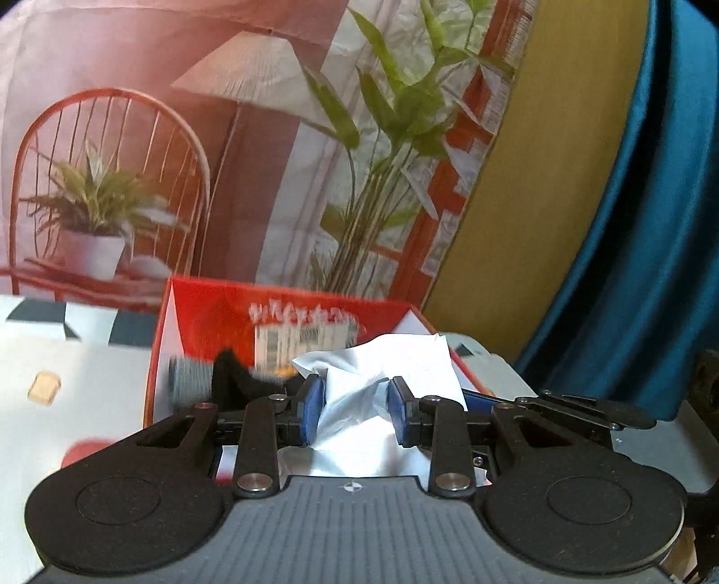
<question>From the camera, how far is the spot at pixel 236,298, in m? Answer in JSON.</question>
<answer>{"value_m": 0.333}</answer>
<question>In terms of depth, which comes first from the camera: the spot at pixel 526,168 or the spot at pixel 239,571? Answer in JSON.</question>
<answer>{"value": "spot at pixel 239,571"}</answer>
<question>I'd like the distance from the camera to the spot at pixel 389,232. I need it in m. Answer in JSON.</question>
<answer>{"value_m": 0.640}</answer>
<question>Find the depth of the spot at pixel 259,223. I need it in m. Answer in JSON.</question>
<answer>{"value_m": 0.548}</answer>
<question>Estimate the real-world distance between the spot at pixel 239,571 and the spot at pixel 557,250. I need it in m. Answer in JSON.</question>
<answer>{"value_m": 0.778}</answer>
<question>Of the spot at pixel 229,327 and the spot at pixel 557,250, which is a longer way from the camera? Answer in JSON.</question>
<answer>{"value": "spot at pixel 557,250"}</answer>
